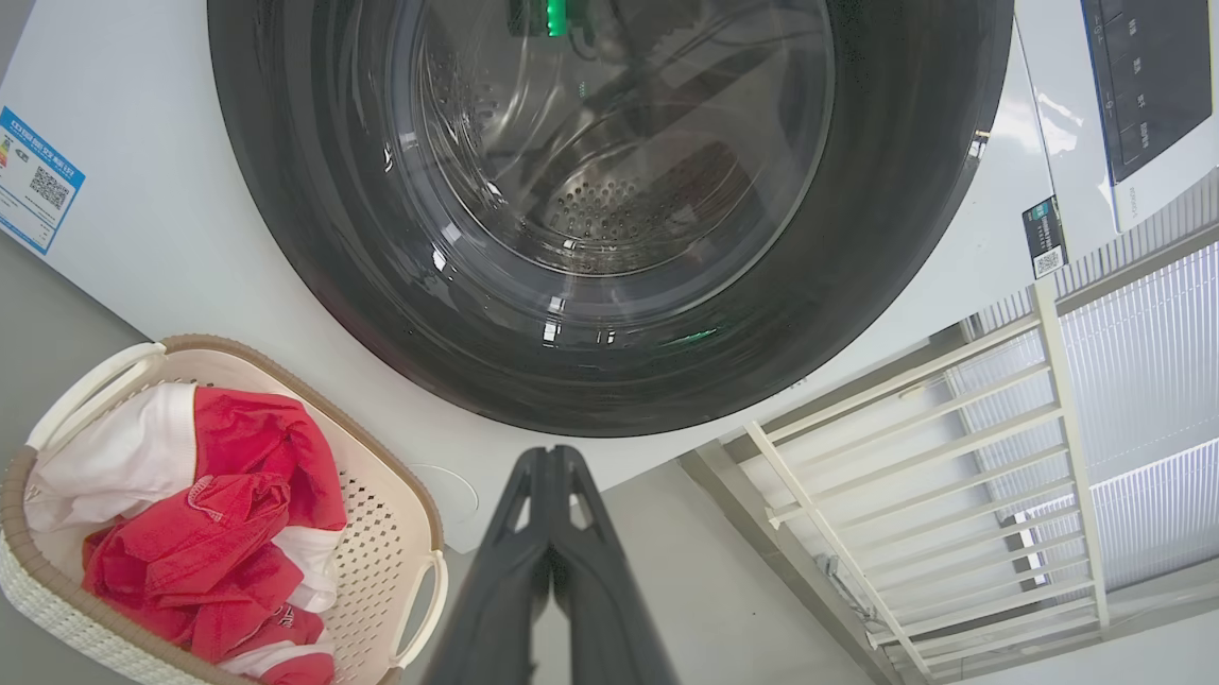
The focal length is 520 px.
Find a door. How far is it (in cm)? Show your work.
Location: (906, 264)
Opposite edges: (263, 218), (950, 218)
Apparent size = 950 - 263 = 687 px
Real size ≈ 47.0 cm
Distance = focal length × real size / apparent size = 520 × 47.0 / 687 = 35.6 cm
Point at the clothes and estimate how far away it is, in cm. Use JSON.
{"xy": [205, 523], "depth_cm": 33.6}
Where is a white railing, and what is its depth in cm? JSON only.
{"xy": [949, 479], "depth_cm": 174.2}
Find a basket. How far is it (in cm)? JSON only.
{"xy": [385, 509], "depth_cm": 50.4}
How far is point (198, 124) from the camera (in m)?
0.357
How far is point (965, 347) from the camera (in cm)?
149.7
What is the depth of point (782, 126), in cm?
35.0
